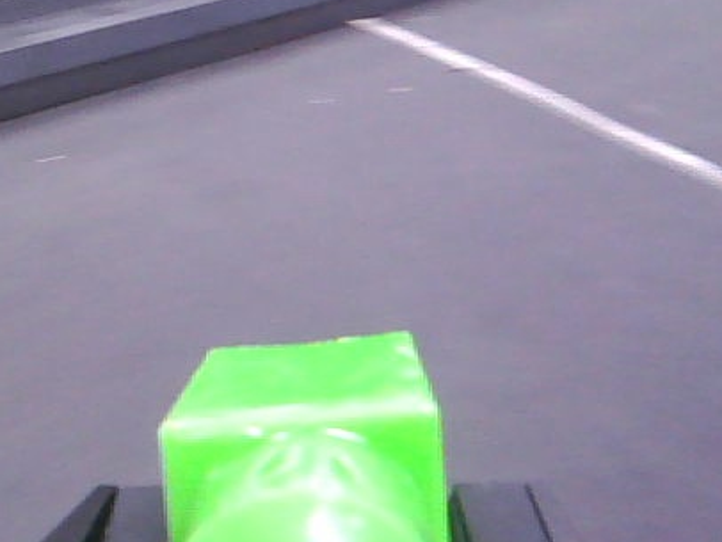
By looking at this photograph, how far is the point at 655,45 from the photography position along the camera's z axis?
115.6 centimetres

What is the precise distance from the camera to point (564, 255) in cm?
77.3

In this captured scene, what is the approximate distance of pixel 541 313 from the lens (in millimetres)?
705

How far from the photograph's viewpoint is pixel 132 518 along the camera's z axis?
114 mm

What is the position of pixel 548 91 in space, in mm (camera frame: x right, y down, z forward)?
(214, -206, 1041)

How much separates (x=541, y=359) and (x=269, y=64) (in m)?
0.61

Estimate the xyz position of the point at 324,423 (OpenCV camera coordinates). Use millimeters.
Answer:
(-4, 18, 105)

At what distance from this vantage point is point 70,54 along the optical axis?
3.152 ft

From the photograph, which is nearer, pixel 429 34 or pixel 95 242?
pixel 95 242

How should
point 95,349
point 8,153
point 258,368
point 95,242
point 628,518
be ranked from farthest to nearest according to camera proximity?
point 8,153 > point 95,242 > point 95,349 > point 628,518 > point 258,368

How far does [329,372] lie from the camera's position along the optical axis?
0.12 m

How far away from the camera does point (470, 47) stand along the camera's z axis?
1.16 m

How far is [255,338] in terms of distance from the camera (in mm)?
678

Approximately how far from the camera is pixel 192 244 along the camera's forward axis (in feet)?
2.58

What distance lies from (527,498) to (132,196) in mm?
776

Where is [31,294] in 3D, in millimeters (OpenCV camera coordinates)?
(-275, 19, 723)

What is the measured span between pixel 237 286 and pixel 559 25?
0.69 meters

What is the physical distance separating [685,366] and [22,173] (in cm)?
64.3

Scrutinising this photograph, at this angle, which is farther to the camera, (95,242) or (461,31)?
(461,31)

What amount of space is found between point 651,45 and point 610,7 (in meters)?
0.14

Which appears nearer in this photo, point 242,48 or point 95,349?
point 95,349

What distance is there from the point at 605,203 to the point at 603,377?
24.8cm

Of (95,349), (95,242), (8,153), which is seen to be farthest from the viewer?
(8,153)
